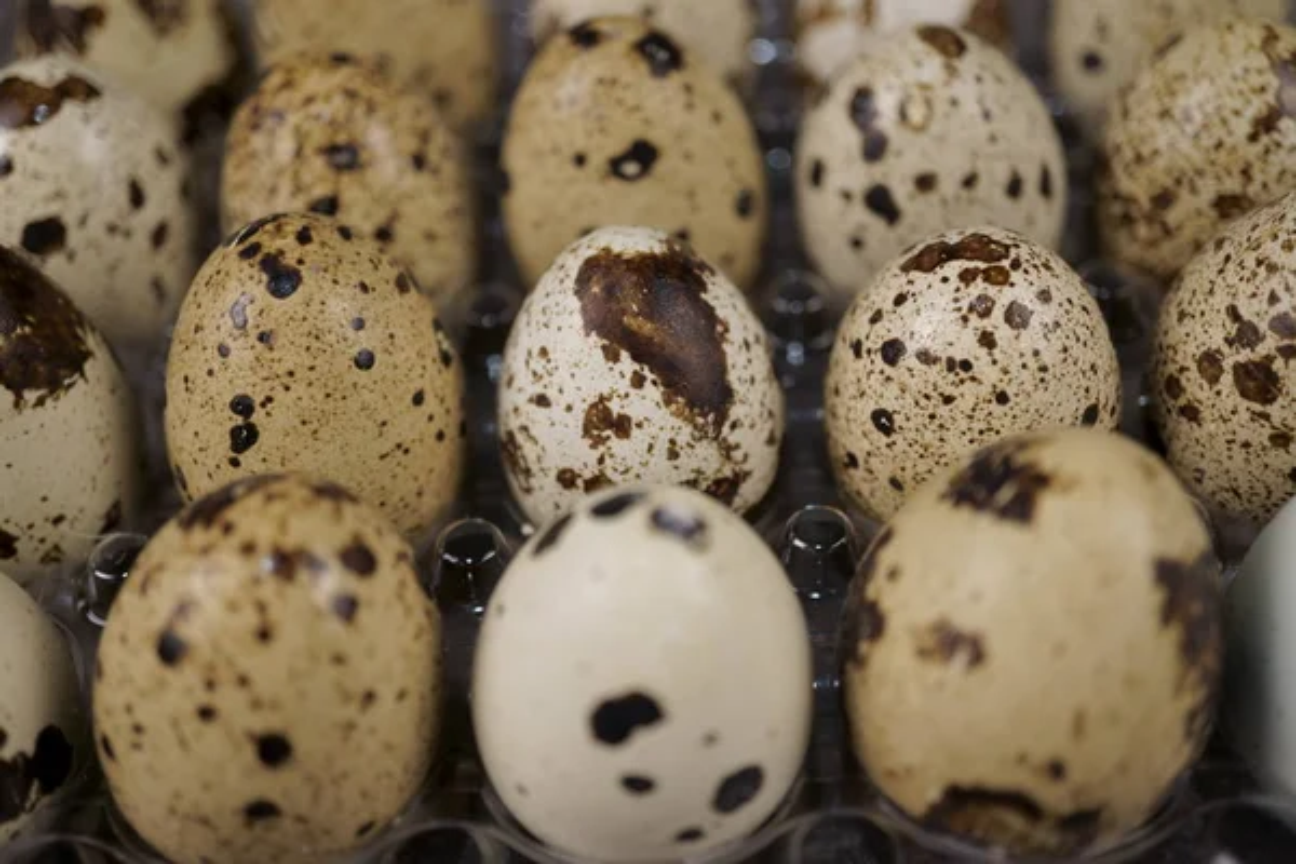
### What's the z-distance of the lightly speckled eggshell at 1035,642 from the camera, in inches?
6.8

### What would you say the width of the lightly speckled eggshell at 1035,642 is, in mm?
26

